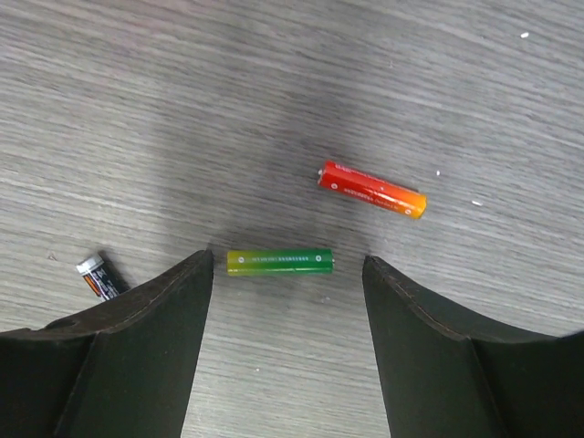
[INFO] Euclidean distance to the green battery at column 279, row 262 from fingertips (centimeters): 0.7
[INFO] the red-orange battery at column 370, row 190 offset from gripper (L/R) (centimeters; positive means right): +3.2
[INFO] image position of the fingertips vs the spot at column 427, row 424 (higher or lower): higher
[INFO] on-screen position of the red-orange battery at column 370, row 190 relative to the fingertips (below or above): above
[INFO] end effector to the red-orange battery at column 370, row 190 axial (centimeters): 1.4
